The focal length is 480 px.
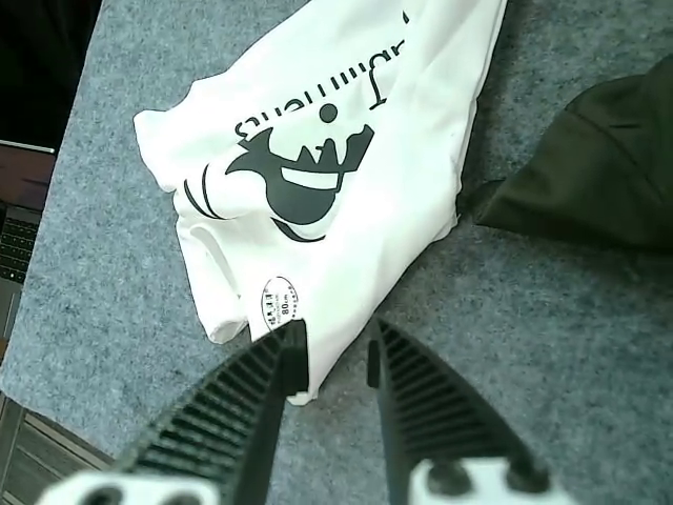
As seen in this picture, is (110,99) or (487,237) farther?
(110,99)

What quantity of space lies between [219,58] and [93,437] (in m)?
0.264

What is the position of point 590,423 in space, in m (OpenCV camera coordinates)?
(0.123, 0.082, 0.224)

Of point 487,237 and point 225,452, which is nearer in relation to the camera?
point 225,452

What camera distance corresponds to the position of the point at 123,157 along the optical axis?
0.327 meters

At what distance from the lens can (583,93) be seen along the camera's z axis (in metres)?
0.219

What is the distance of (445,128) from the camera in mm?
226

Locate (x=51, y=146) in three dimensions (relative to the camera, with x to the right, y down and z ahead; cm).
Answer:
(-26.9, -9.8, 46.9)

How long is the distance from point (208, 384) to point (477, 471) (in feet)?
0.186

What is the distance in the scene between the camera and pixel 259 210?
24.8cm

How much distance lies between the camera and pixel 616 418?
0.725ft

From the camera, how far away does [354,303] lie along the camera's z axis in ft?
0.753

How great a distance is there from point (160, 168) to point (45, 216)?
5.18 inches

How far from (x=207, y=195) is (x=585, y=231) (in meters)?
0.181

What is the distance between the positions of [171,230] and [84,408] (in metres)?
0.138

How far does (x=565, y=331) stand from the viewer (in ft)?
0.753

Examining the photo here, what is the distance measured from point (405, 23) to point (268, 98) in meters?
0.082

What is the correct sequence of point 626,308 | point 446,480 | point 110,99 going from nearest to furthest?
point 446,480
point 626,308
point 110,99

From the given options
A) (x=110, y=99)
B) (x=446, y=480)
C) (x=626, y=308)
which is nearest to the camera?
(x=446, y=480)

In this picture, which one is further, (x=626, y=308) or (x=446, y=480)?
(x=626, y=308)

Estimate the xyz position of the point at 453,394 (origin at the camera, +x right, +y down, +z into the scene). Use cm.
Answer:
(2.6, 3.0, 9.8)

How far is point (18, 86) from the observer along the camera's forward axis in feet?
1.674

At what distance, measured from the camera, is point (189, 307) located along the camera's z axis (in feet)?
0.988
